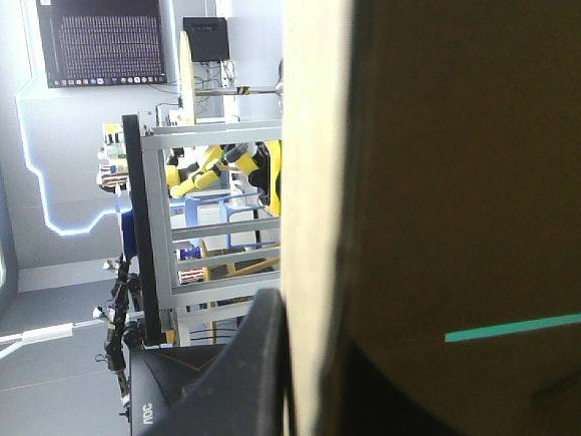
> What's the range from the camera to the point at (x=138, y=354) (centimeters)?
Around 173.5 centimeters.
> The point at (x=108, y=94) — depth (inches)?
Around 213.6 inches.
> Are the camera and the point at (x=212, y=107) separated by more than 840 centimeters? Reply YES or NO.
NO.
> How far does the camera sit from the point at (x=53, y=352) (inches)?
Around 166.8 inches.
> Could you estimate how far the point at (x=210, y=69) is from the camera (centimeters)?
Around 537.1 centimeters.
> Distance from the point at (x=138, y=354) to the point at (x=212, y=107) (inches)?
Around 152.4 inches.
